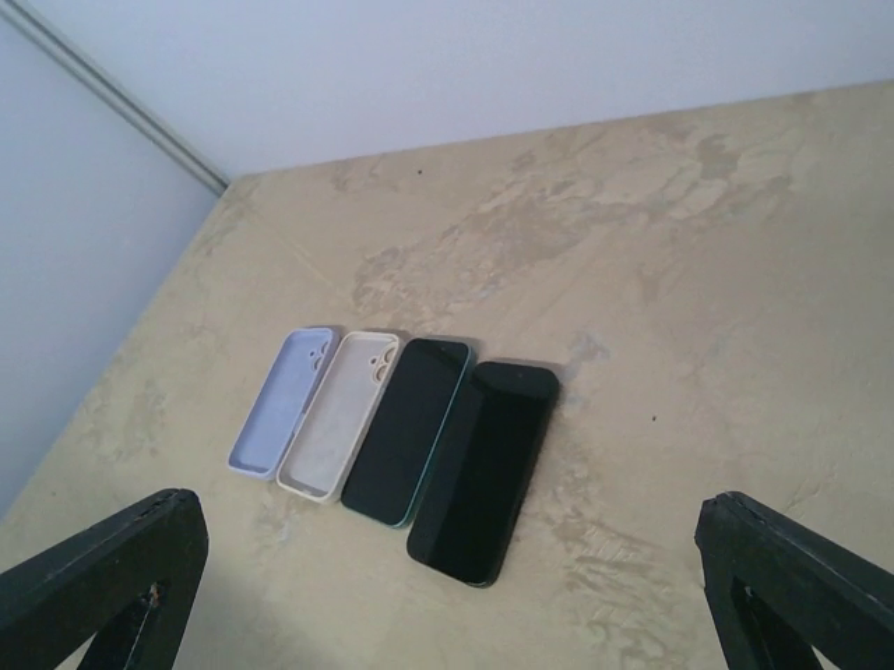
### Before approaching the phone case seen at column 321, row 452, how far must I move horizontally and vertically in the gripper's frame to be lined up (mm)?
Left 110 millimetres / down 220 millimetres

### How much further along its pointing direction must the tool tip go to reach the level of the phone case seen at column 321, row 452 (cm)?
29.5 centimetres

